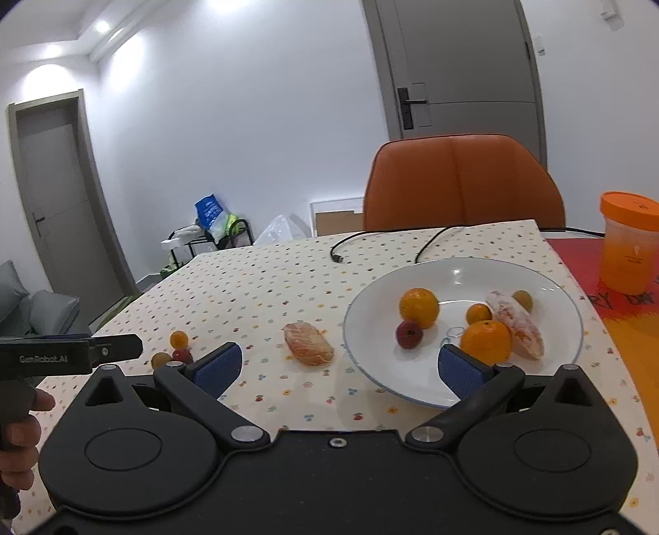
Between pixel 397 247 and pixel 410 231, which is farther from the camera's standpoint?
pixel 410 231

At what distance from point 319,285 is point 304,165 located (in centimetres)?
149.2

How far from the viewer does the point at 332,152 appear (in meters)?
1.669

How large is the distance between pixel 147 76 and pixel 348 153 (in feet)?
5.692

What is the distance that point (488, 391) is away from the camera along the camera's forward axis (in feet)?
0.237

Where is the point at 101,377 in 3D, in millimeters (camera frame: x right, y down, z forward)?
(-71, 31, 67)

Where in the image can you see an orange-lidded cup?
(628, 243)

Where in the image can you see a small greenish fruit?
[523,299]

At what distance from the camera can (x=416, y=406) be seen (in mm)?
209

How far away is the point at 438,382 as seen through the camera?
219mm

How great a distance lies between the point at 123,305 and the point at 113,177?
1.173 metres

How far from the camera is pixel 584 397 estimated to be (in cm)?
6.0

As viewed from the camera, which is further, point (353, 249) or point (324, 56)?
point (324, 56)

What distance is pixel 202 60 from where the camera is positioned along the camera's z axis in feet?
5.048

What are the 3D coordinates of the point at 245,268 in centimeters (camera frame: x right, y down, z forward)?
(-16.3, -0.8, 52.1)

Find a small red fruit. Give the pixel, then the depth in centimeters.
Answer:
(409, 334), 25.2 centimeters

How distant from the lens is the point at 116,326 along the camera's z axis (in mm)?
404

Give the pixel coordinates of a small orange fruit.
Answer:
(479, 314)

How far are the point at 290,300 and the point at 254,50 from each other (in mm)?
1803

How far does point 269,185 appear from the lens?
1853 millimetres

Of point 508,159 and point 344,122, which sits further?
point 344,122
